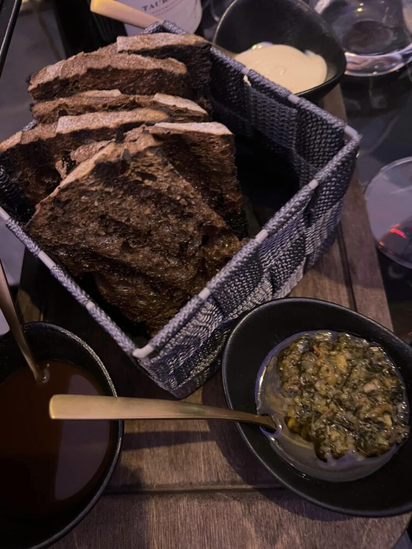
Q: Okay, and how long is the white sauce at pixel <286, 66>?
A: 2.4 inches
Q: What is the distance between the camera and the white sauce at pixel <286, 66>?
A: 16.0 inches
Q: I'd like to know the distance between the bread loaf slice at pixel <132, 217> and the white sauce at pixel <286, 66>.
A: 7.4 inches
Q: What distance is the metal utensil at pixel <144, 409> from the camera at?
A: 10.2 inches
